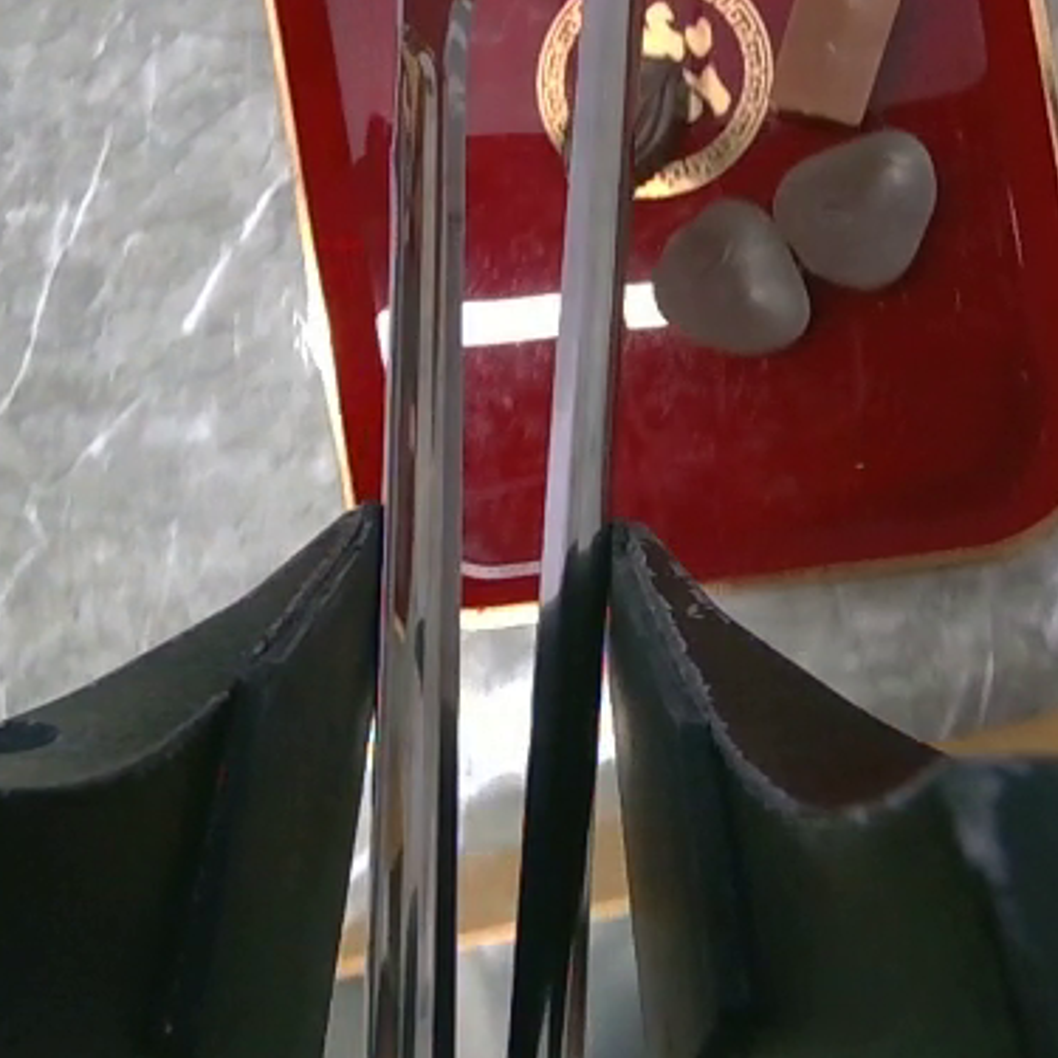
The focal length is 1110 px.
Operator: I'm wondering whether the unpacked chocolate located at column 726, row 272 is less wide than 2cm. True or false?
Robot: False
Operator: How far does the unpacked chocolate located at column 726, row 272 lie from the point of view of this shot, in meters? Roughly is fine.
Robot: Approx. 0.24m
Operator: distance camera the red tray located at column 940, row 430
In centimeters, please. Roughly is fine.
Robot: Approx. 25cm
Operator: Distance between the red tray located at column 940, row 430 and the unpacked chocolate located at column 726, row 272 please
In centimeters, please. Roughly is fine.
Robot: Approx. 6cm
